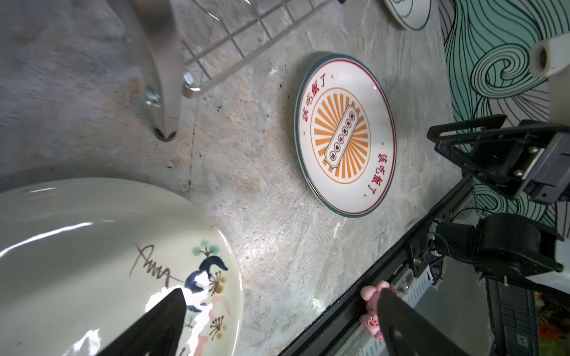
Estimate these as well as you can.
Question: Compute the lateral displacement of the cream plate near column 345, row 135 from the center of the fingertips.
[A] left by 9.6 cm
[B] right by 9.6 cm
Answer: B

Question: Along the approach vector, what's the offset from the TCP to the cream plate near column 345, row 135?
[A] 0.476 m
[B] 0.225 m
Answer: B

